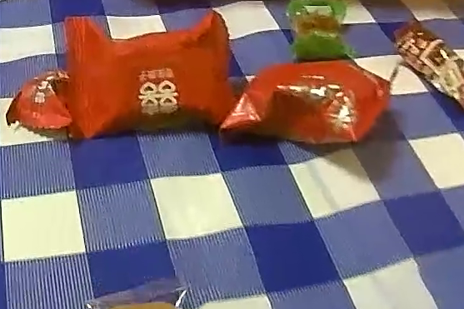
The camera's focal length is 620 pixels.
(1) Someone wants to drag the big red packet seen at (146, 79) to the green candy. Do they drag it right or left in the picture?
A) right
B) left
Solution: A) right
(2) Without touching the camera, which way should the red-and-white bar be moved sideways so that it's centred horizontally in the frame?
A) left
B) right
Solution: A) left
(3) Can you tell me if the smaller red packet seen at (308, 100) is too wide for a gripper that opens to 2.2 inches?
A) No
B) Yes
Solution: A) No
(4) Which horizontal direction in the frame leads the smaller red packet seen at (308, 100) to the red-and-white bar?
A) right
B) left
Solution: A) right
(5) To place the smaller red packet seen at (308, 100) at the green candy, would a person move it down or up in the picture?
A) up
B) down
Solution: A) up
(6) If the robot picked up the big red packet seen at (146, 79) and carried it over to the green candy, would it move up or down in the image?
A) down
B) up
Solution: B) up
